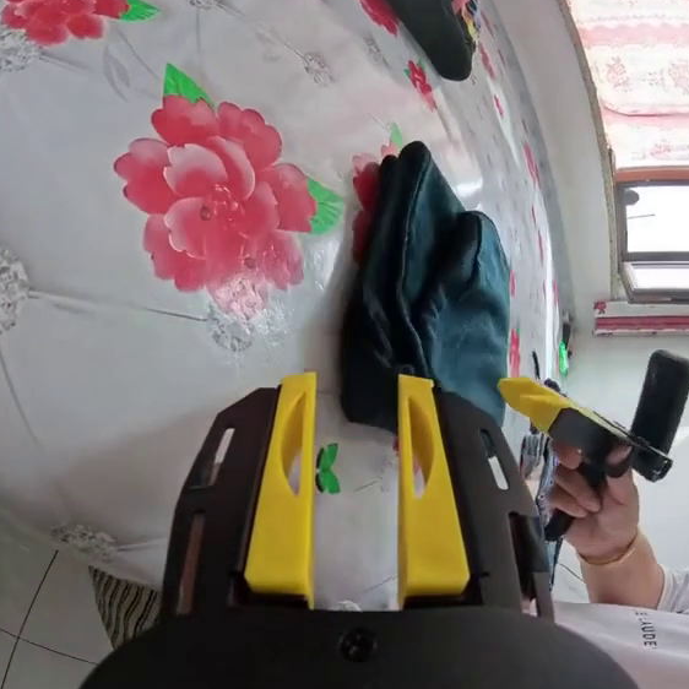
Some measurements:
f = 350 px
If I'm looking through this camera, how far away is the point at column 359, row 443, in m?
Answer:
0.243
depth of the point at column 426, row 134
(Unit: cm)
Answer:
37.9
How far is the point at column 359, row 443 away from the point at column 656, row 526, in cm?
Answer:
185.2
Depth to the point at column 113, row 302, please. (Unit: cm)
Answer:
12.3
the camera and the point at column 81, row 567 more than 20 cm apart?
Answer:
no
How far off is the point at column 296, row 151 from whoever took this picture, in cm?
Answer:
21.1
